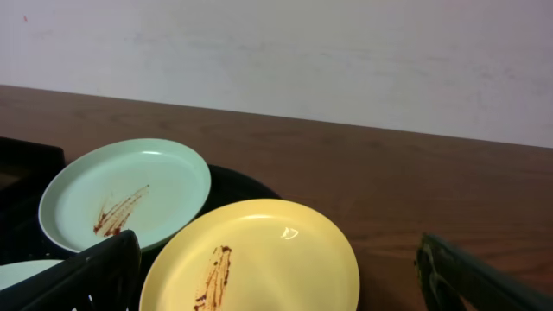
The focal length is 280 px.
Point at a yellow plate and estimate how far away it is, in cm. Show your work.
Position in the image: (258, 258)
Edges: (159, 254), (353, 254)
Span in the image = 353 - 159 = 194 px
True span: about 18.1 cm
Distance = focal length * true span / span in the image = 280 * 18.1 / 194 = 26.1 cm
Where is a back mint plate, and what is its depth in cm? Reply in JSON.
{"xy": [130, 203], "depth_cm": 33.1}
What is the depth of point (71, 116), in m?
0.561
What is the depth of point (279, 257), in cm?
27.4
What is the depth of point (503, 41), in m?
0.490
